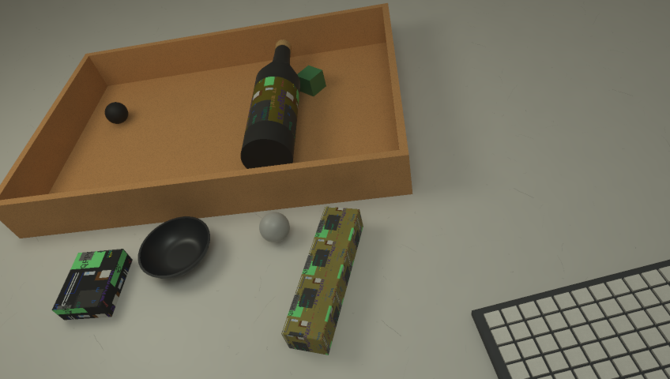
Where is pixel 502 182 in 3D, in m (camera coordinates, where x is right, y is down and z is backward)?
(0.223, -0.009, -0.647)

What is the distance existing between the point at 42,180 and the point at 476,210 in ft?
2.236

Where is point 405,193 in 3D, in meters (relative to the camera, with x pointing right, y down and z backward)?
(0.096, 0.005, -0.660)

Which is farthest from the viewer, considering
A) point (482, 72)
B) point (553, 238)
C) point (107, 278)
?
point (482, 72)

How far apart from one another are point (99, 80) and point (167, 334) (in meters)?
0.621

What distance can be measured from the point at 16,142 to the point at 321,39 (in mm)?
616

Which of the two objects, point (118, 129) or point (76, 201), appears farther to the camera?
point (118, 129)

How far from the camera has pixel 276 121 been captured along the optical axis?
702mm

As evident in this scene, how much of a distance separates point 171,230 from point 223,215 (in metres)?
0.073

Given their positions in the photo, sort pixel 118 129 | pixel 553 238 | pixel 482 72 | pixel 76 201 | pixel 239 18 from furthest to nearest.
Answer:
1. pixel 239 18
2. pixel 118 129
3. pixel 482 72
4. pixel 76 201
5. pixel 553 238

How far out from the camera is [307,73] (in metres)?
0.839

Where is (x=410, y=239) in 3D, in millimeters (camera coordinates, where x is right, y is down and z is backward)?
(95, 63, -612)

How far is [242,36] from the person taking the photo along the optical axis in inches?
36.14

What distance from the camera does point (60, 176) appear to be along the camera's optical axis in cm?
82.6

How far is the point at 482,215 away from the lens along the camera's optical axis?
61.7cm

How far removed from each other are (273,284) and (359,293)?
0.109 m

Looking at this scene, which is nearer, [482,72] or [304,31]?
[482,72]

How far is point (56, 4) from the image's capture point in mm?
1372

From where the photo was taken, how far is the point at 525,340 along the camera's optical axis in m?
0.484

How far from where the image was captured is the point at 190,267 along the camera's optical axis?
0.610 m

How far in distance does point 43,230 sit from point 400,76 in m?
0.621

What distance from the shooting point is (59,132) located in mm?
844
